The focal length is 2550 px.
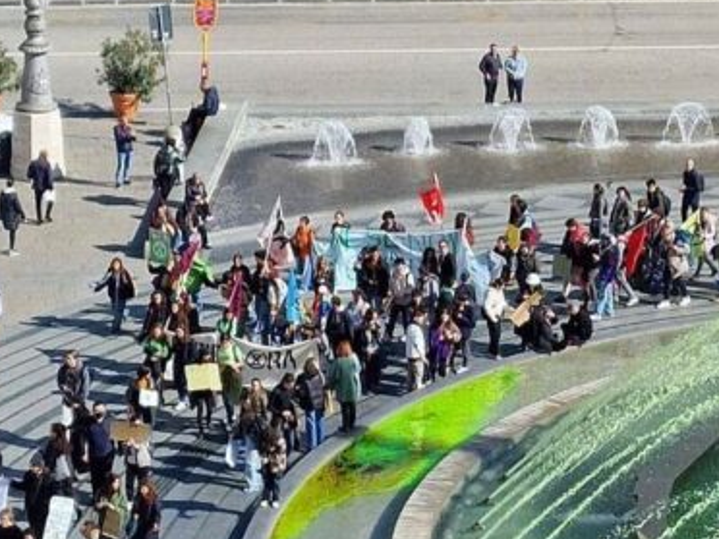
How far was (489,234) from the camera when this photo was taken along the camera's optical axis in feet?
133

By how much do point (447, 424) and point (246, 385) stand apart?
2488 millimetres

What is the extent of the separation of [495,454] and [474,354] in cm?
520

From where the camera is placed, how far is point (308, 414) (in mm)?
30294

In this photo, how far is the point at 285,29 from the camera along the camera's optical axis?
189 feet

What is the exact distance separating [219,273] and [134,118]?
35.2ft

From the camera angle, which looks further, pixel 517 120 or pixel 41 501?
pixel 517 120

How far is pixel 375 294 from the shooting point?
3514cm

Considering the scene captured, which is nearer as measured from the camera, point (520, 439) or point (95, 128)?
point (520, 439)

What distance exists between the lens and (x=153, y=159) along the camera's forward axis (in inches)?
1784

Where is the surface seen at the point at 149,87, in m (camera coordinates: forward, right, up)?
(48.04, -3.91, 3.40)

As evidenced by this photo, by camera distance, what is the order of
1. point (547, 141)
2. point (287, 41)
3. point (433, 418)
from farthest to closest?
1. point (287, 41)
2. point (547, 141)
3. point (433, 418)

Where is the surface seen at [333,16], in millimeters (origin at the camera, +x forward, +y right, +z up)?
(59347, -602, 5871)

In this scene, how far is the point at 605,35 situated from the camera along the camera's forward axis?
187 feet

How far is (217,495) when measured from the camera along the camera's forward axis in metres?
29.5

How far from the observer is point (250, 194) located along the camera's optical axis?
43.5m

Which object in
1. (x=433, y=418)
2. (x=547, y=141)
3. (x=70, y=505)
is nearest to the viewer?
(x=70, y=505)

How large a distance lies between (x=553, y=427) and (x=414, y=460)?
1.68 meters

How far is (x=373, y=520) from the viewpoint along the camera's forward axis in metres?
28.0

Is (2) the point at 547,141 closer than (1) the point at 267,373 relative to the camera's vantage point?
No

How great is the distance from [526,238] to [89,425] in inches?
391

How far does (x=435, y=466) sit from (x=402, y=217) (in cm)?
1345

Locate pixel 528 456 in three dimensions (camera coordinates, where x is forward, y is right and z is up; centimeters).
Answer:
(2910, 193, -214)
